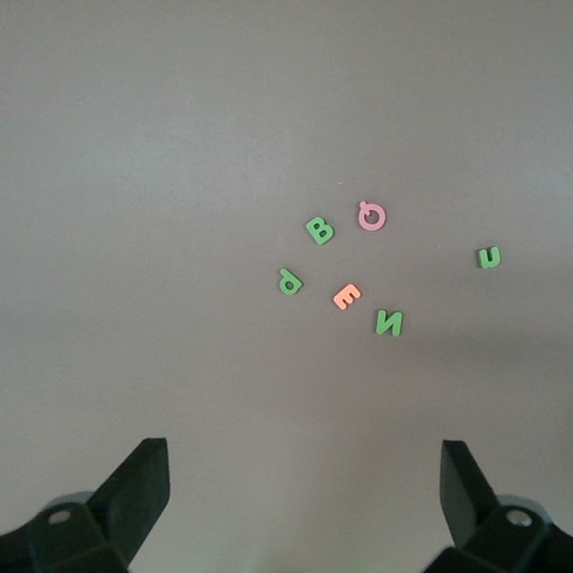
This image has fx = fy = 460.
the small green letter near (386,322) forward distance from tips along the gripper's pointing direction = 0.43 m.
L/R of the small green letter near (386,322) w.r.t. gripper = Right.
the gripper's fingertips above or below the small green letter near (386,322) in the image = Below.
